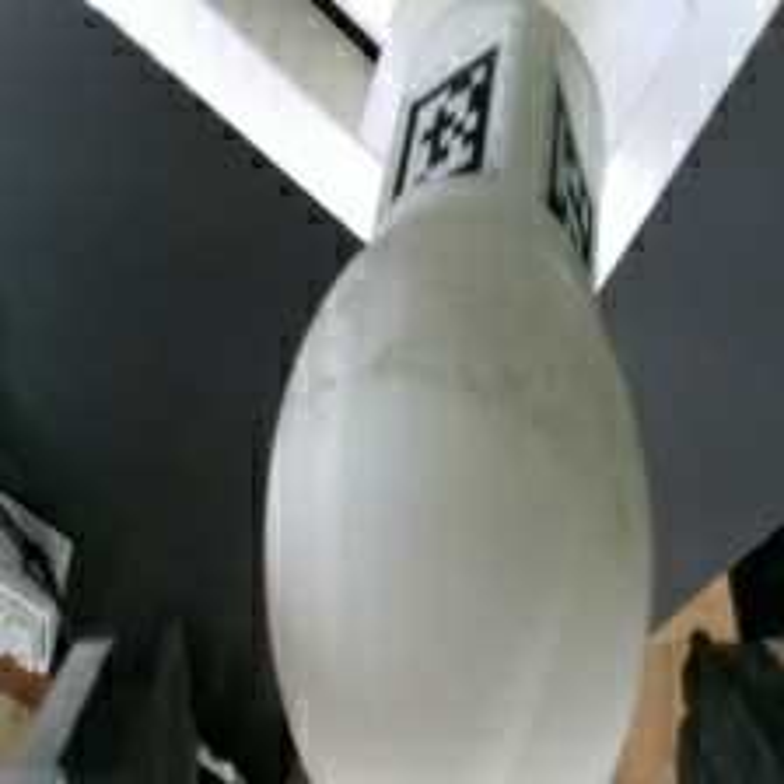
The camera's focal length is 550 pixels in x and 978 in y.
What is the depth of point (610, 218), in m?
0.180
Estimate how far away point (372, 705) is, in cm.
6.9
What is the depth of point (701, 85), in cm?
15.7
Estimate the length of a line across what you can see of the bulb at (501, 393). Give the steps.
Physical size ≈ 4.9 cm
Edge pixels: (288, 393), (624, 393)
Size in pixels = 624 − 288 = 336 px
